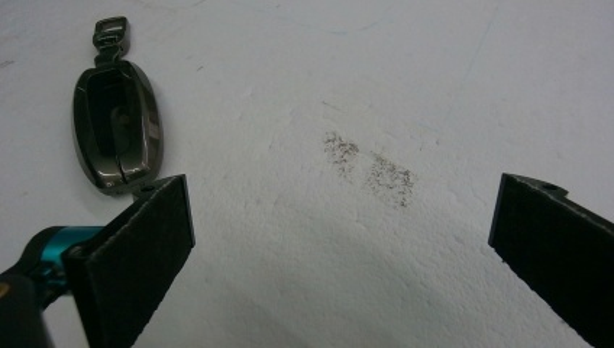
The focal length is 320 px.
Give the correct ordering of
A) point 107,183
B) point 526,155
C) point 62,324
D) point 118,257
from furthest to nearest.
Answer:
point 526,155 > point 107,183 > point 62,324 > point 118,257

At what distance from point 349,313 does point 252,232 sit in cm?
5.1

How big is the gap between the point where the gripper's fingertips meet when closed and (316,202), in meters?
0.033

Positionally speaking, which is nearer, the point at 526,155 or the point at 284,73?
the point at 526,155

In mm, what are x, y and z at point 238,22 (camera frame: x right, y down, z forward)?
(-50, -110, 228)

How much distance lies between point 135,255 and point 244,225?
6.9 cm

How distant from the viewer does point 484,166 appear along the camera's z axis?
0.155m

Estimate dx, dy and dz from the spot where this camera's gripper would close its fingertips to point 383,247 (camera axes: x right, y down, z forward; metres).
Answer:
(0.023, 0.024, 0.020)

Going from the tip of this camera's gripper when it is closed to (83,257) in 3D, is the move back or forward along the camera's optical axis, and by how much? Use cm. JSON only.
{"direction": "back", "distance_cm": 5.6}

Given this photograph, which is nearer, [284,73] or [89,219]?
[89,219]

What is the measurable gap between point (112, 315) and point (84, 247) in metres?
0.014

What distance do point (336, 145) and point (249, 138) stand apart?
4.6 cm

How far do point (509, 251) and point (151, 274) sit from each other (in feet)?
0.297

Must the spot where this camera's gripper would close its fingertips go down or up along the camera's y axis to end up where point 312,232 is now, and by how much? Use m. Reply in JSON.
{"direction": "down", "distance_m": 0.019}

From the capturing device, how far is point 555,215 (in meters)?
0.068

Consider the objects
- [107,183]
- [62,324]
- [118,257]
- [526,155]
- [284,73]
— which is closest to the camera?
[118,257]

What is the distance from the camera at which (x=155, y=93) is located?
0.185 meters

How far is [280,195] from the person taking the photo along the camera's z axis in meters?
0.146

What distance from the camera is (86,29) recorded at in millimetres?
224

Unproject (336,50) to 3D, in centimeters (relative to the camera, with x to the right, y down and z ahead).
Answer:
(2.0, -8.2, 20.9)

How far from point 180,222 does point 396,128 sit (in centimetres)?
12.1

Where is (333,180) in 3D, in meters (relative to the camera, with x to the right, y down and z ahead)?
(0.013, 0.003, 0.151)

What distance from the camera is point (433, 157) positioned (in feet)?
0.519

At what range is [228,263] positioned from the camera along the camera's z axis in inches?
5.05

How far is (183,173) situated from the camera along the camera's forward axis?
0.504 feet

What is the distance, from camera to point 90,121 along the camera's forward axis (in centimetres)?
14.9

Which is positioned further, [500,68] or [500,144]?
[500,68]
